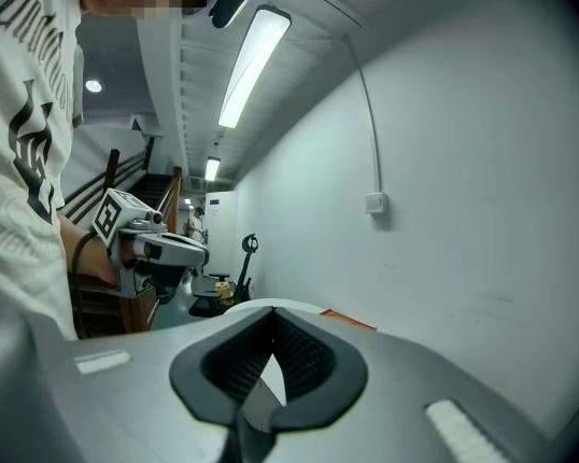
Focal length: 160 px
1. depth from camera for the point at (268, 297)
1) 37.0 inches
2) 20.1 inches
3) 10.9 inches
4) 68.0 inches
4)
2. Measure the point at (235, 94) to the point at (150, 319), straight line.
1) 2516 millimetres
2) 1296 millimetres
1)
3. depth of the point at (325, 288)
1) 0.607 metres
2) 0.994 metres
2)
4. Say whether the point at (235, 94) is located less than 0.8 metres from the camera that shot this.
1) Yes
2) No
2)
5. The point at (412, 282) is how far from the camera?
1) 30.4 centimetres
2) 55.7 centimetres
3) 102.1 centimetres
2)
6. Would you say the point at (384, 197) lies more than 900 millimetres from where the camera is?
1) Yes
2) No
2)
